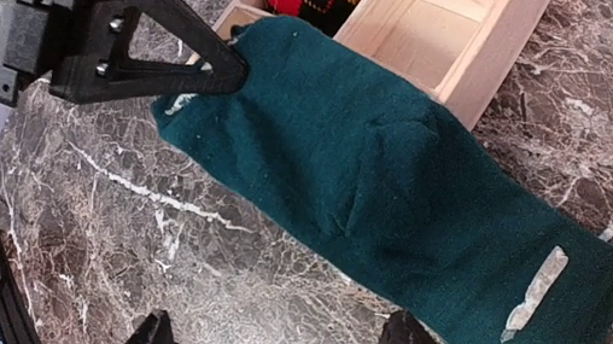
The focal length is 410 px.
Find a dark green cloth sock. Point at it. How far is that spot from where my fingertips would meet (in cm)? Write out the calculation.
Where the fingertips would meet: at (282, 338), depth ≈ 8.1 cm
Dark green cloth sock: at (343, 152), depth ≈ 16.6 cm
Ahead = object depth − fingertip depth = 16.6 − 8.1 = 8.5 cm
Right of the fingertips ≈ 2.6 cm
Down from the fingertips ≈ -4.5 cm
Straight-line distance = √(ahead² + right² + down²) = √(8.5² + 2.6² + (-4.5)²) = 10.0 cm
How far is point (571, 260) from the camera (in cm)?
15.3
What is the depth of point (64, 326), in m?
0.346
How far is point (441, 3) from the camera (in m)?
0.223
